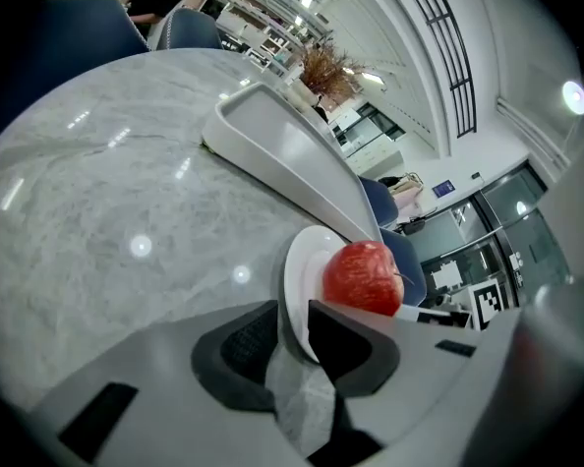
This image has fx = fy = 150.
the apple at x=364, y=276 to the plate at x=303, y=262 straight line: 2.3 in
the surface at x=304, y=298–the surface at x=325, y=126 distance: 35.8 in
the plate at x=303, y=262 depth (from camera): 5.5 in
camera-nearest of the surface at x=325, y=126 and the apple at x=364, y=276: The apple at x=364, y=276
depth of the surface at x=424, y=262: 97.8 in
camera-to-surface at x=304, y=298 distance: 4.9 in
